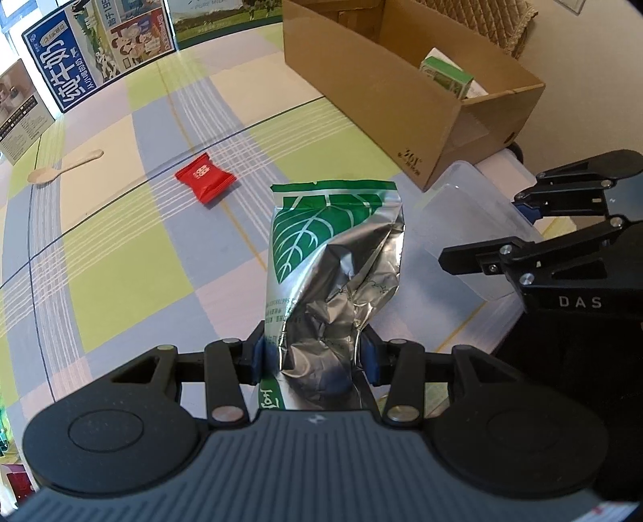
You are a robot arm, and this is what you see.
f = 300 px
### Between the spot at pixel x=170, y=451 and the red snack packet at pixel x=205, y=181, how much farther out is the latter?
254mm

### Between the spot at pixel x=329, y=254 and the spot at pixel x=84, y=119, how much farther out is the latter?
254mm

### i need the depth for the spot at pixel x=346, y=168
330mm

